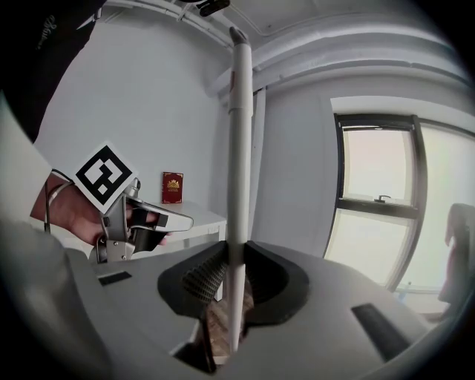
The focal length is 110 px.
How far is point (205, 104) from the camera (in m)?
1.07
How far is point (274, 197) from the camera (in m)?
1.05
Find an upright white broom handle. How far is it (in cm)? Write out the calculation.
Location: (239, 148)
Endpoints: (228, 189), (249, 189)
Size in the image = 249 − 228 = 21 px
Physical size ≈ 1.9 cm
Depth = focal length × physical size ÷ size in the image = 110 × 1.9 ÷ 21 = 10.0 cm
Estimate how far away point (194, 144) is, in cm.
105.6
